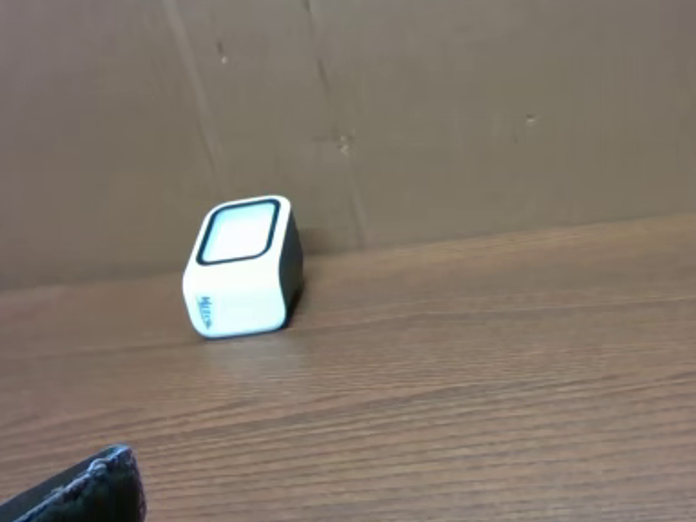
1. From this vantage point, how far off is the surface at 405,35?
561 millimeters
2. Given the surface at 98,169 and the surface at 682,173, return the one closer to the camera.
the surface at 682,173
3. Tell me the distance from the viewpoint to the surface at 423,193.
625 millimeters
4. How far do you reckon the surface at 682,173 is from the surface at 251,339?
445 millimeters
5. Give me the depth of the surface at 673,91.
519 millimeters
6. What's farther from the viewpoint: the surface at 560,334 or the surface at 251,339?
the surface at 251,339
